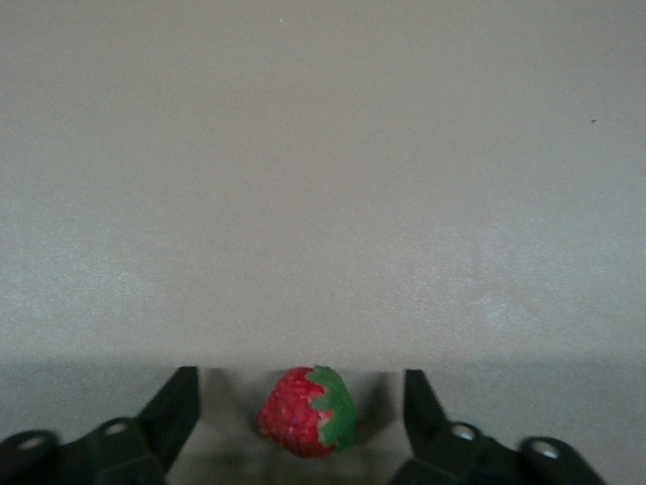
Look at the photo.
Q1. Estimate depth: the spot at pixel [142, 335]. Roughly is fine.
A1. Depth: 16 centimeters.

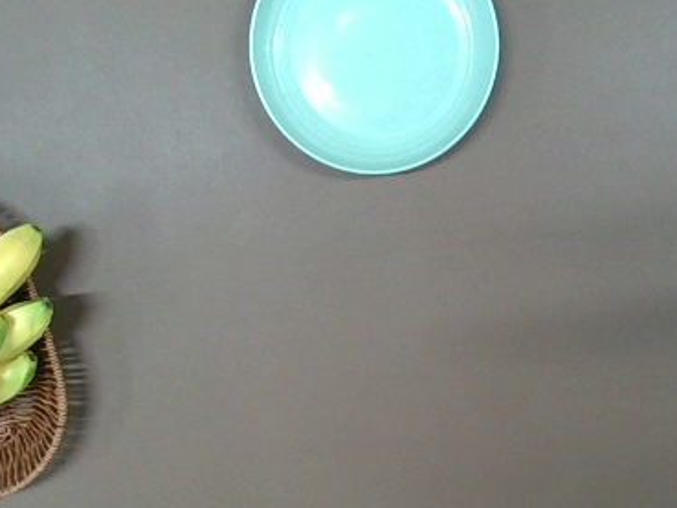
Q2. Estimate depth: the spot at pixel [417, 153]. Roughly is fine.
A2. Depth: 59 centimeters.

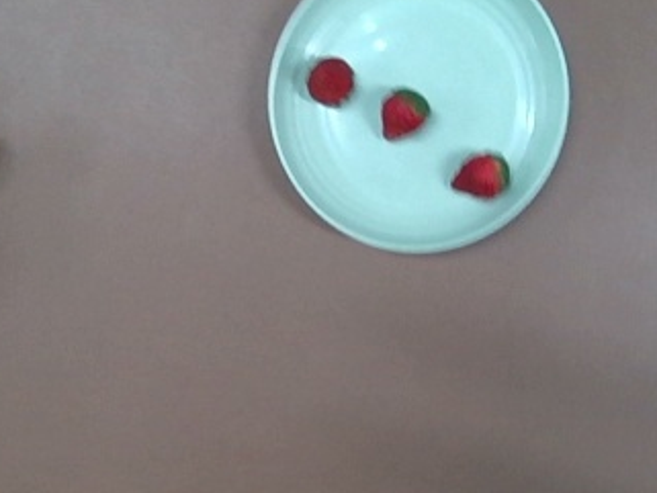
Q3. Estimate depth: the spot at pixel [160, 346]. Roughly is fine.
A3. Depth: 57 centimeters.

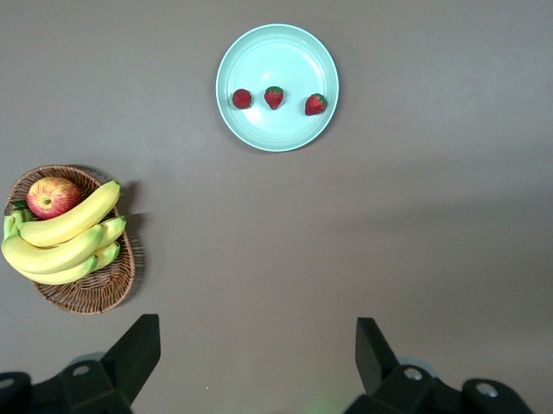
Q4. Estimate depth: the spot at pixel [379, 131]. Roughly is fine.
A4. Depth: 57 centimeters.

